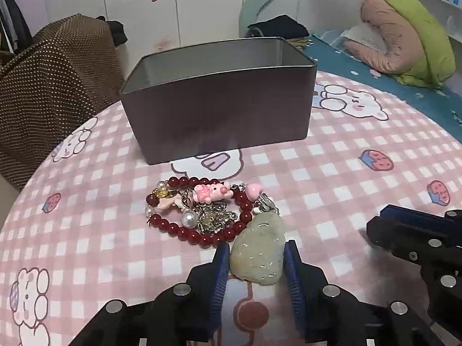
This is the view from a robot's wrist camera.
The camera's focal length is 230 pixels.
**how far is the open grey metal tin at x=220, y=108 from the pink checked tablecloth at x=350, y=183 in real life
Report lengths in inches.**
about 4.4 inches

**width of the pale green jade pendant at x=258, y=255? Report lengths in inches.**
about 1.1 inches

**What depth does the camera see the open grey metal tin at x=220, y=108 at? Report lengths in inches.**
about 6.1 inches

